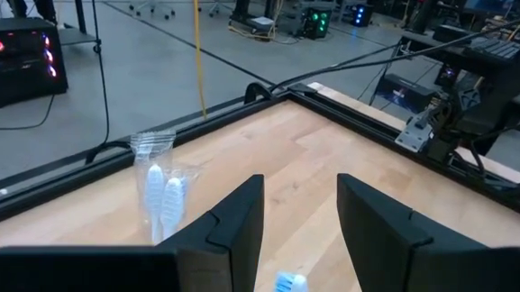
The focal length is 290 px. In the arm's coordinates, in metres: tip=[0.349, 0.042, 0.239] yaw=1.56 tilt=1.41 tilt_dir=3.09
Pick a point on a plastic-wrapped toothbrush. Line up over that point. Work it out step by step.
Plastic-wrapped toothbrush: pixel (172, 202)
Spot straight below the gripper: below the image
Offset right in the image: about -0.056 m
Offset up in the image: about 0.044 m
Image right, in the arm's axes = (cos(yaw), sin(yaw)) = (cos(1.56), sin(1.56)) = (0.011, 1.000)
Image up, in the arm's axes = (-sin(yaw), cos(yaw)) = (-1.000, 0.011)
Move = offset right * image right + offset up * image up = -0.056 * (0.011, 1.000) + 0.044 * (-1.000, 0.011) = (-0.045, -0.056) m
New position = tip + move = (0.349, 0.042) + (-0.045, -0.056) = (0.304, -0.014) m
Length of the move = sqrt((-0.045)^2 + (-0.056)^2) = 0.072 m
Lined up already (within 0.02 m)? 0.072 >= 0.02, so no
